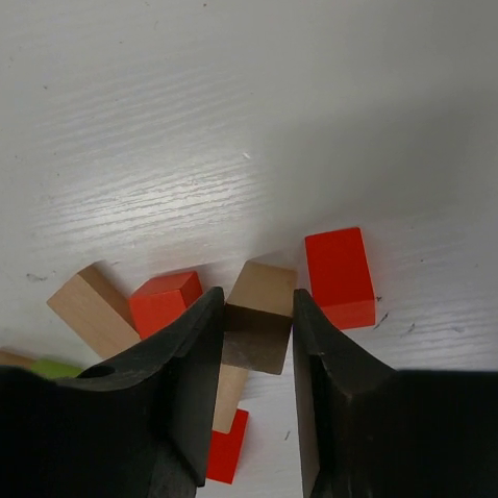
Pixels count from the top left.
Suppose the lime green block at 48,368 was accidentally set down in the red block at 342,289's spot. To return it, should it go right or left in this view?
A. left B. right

A

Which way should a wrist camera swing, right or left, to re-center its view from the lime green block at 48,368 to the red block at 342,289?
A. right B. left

A

